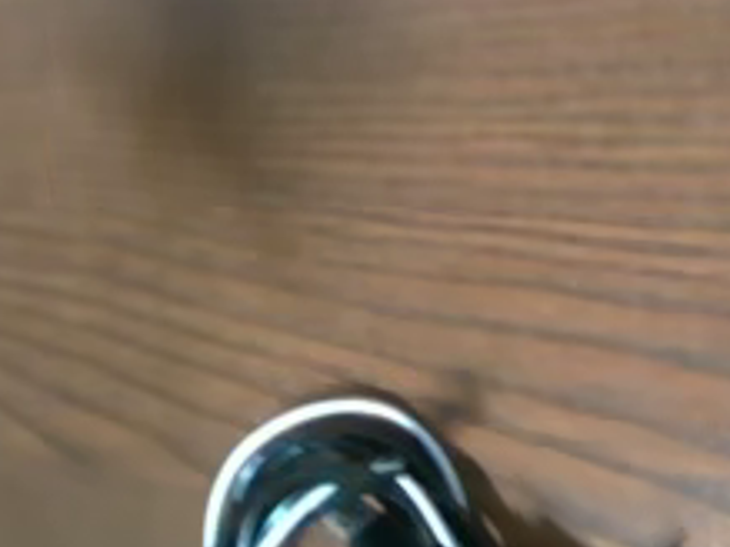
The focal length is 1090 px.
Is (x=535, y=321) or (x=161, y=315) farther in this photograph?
(x=161, y=315)

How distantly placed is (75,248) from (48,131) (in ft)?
0.167

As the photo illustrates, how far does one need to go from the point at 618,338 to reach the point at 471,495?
61 millimetres

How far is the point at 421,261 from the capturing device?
0.314 meters

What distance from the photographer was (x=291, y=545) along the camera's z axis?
1.075 feet

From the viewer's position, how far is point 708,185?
10.23 inches

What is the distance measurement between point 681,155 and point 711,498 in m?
0.085

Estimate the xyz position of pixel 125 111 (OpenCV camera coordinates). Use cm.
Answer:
(-8.6, -5.8, 41.0)

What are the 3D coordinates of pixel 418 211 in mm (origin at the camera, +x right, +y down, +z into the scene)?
(16, -17, 317)

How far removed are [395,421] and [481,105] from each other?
0.093m

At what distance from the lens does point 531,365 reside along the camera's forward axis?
0.939 feet

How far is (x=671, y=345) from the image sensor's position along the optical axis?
0.856ft

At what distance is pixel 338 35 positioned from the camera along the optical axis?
34.5cm

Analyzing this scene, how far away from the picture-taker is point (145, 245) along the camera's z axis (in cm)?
39.5

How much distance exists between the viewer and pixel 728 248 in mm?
255

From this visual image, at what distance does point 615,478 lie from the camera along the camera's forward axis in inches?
10.50

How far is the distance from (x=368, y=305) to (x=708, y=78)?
11.8 cm

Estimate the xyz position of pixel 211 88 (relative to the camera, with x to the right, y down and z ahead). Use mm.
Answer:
(-51, -62, 381)

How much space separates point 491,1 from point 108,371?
193 mm
